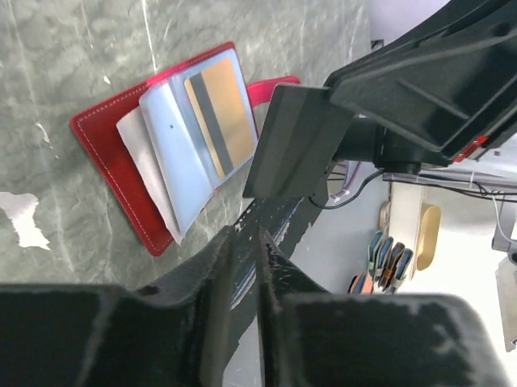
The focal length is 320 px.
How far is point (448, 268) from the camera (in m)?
0.94
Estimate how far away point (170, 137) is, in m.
0.22
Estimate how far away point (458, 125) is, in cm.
18.0
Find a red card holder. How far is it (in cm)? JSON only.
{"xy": [94, 125], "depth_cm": 18.1}
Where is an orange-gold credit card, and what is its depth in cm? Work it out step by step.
Position in the image: (218, 101)
Endpoints: (207, 68), (242, 162)
Span in the image = √((242 − 207)² + (162 − 68)²) = 100 px
Actual span ≈ 8.5 cm
Distance = focal length × actual span / span in the image = 320 × 8.5 / 100 = 27.2 cm
